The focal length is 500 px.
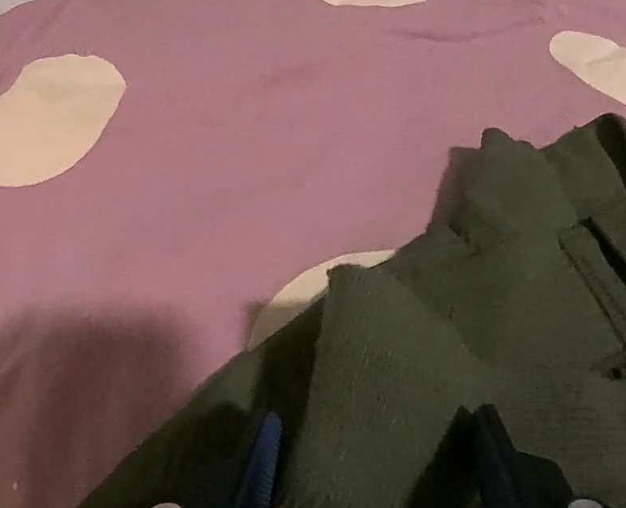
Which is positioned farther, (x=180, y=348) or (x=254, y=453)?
(x=180, y=348)

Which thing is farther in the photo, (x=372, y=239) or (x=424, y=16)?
(x=424, y=16)

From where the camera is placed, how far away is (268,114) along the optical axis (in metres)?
0.23

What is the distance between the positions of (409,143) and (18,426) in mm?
206

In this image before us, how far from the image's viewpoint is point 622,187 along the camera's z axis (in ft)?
0.65

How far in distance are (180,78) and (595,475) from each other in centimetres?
25.9

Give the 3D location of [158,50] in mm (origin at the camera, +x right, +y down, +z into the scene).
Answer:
(-94, -121, 265)

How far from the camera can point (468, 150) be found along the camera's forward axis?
22.9 cm

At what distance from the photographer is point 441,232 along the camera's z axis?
179 millimetres

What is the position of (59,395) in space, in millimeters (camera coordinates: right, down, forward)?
(-91, 47, 152)

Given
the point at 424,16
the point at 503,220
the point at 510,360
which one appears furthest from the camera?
the point at 424,16

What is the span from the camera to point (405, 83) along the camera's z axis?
10.10 inches

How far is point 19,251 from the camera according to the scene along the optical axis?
0.18 metres

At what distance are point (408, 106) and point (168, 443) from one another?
0.20 m

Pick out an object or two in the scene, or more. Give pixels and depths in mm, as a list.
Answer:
- pink bedspread (209, 119): 230 mm

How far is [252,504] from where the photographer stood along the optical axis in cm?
8.0

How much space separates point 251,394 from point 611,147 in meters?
0.21

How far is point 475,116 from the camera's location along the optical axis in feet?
0.81
